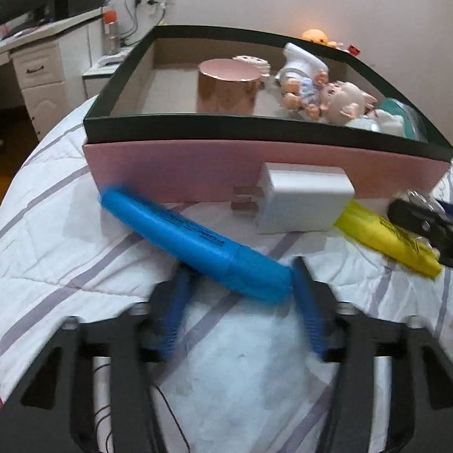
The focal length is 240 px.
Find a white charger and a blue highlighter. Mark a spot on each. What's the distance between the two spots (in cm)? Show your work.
White charger: at (292, 197), depth ≈ 11.7 cm
Blue highlighter: at (237, 267), depth ≈ 9.9 cm
Difference across the image ≈ 4.0 cm
Depth difference = 11.7 − 9.9 = 1.8 cm
Straight-line distance = √(difference across the image² + depth difference²) = √(4.0² + 1.8²) = 4.4 cm
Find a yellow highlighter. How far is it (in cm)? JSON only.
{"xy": [364, 226], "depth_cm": 14.0}
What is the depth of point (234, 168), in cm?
12.6
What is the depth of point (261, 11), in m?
0.98
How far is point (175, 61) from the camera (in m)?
0.27
